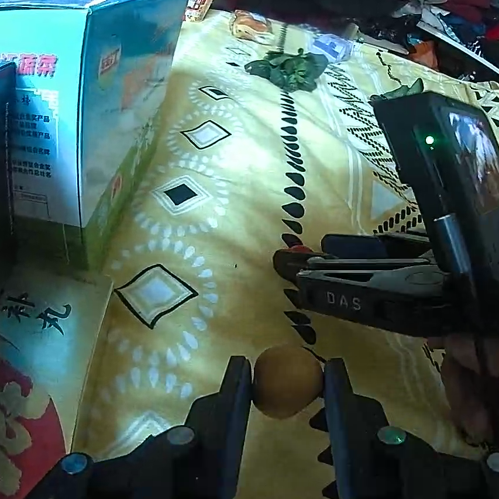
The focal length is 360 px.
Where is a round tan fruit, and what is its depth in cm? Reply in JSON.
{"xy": [288, 381], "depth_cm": 11.0}
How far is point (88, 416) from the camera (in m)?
0.13
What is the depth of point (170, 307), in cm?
17.6
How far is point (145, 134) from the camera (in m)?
0.23
